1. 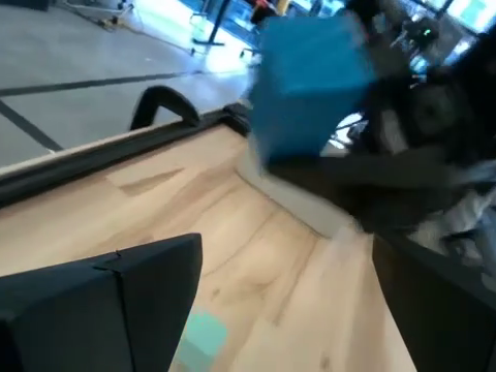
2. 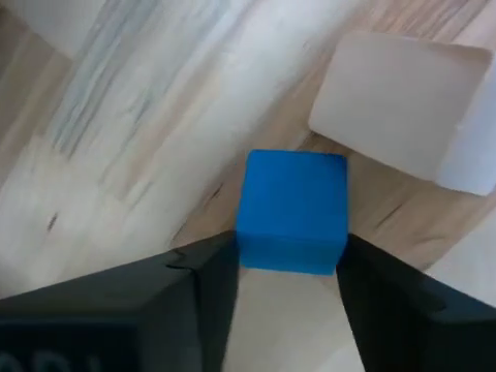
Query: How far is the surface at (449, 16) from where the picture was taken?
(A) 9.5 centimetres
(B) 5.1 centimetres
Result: (A)
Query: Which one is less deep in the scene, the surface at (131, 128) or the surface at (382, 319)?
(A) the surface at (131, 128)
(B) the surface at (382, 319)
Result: (B)
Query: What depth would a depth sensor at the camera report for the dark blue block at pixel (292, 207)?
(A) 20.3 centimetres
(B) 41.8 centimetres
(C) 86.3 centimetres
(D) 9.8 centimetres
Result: (D)
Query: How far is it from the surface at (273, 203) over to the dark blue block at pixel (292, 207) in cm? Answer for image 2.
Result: 0.6 centimetres.
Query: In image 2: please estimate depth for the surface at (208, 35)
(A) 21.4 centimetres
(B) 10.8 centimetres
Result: (B)
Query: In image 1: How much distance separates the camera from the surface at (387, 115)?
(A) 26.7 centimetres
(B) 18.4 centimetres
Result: (B)
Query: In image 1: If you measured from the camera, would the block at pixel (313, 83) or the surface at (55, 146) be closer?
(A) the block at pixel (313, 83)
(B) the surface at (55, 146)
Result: (A)
